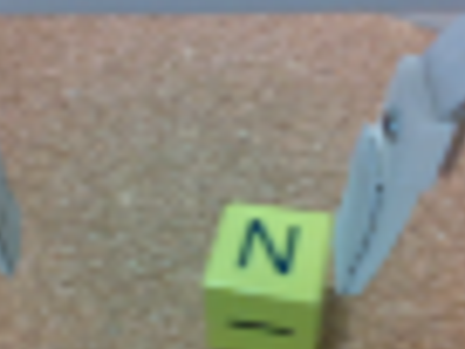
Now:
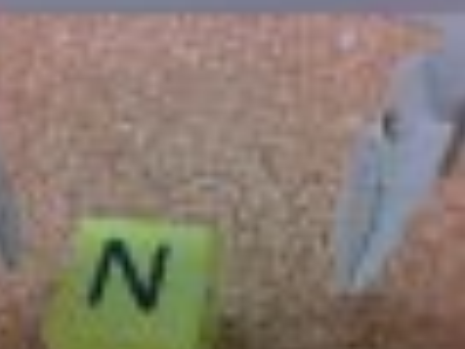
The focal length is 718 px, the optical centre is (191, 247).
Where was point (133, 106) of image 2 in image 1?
[245, 110]
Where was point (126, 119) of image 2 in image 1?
[240, 121]
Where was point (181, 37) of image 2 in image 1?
[284, 51]
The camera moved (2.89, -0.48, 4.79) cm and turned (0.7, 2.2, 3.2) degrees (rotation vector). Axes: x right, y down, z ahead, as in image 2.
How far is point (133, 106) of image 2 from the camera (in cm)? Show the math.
Match in image 1: (245, 110)
Lens distortion: small
Corrected for the turn = (245, 110) rotated by (-0.7, -2.2, -3.2) degrees = (210, 117)
Shift in x = 210 - 133 = 77 px
Pixels from centre = 210 - 191 = 19 px
Depth = (focal length × move right - pixels from centre × move ahead) / shift = (718 × 2.89 - 19 × 4.79) / 77 = (2075.02 - 91.01) / 77 = 1984.01 / 77 = 25.8 cm
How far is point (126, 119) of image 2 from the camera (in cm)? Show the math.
Match in image 1: (240, 121)
Lens distortion: small
Corrected for the turn = (240, 121) rotated by (-0.7, -2.2, -3.2) degrees = (205, 128)
Shift in x = 205 - 126 = 79 px
Pixels from centre = 205 - 191 = 14 px
Depth = (focal length × move right - pixels from centre × move ahead) / shift = (718 × 2.89 - 14 × 4.79) / 79 = (2075.02 - 67.06) / 79 = 2007.96 / 79 = 25.4 cm
